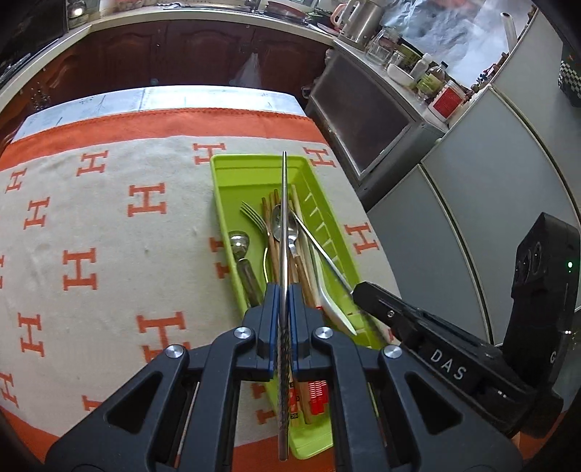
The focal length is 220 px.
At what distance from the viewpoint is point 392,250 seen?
65.3cm

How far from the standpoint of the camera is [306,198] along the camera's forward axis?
272 mm

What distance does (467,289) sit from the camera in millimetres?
406

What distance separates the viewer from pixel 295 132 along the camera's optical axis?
1.215ft

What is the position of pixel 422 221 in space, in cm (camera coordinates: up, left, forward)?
(1.9, -38.9, 54.7)

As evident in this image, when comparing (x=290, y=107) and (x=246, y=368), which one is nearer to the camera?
(x=246, y=368)

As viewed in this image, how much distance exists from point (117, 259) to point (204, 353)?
0.18 m

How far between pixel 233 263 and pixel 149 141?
23.2 cm

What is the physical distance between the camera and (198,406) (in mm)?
40

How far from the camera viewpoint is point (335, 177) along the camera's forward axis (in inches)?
13.57

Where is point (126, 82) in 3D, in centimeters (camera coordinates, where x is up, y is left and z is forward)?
(63.7, 68.9, 63.1)

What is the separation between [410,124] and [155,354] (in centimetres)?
74.3

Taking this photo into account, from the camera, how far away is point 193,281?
0.20 m

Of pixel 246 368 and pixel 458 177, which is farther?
pixel 458 177

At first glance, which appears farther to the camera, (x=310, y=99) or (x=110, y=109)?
(x=310, y=99)

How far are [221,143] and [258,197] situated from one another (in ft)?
0.35

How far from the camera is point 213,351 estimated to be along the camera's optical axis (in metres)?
0.07
